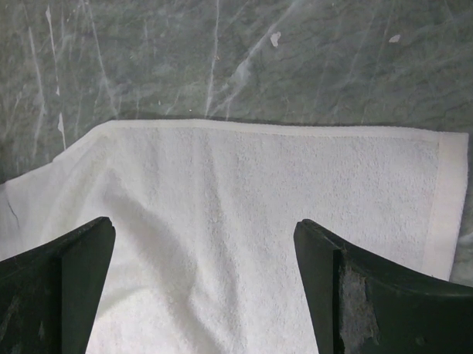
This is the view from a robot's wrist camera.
Is the towel at (x=204, y=187) still farther away than 2.2 inches along the line the tool tip is pointing? Write 1 for yes and 0 for no.
1

